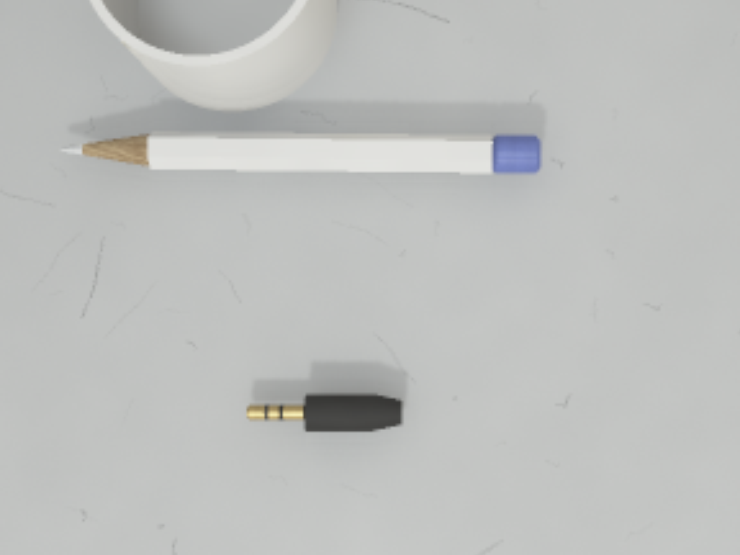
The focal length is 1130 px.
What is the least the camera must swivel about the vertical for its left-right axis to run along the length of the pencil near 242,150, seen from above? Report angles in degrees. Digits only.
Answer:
1
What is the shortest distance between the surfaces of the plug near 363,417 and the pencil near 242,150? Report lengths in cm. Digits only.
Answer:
5.4
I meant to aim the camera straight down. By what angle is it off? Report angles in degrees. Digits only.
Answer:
6
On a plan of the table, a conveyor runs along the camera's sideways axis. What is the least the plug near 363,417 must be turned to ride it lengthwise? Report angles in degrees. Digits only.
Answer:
0
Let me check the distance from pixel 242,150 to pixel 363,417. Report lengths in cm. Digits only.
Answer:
7.1
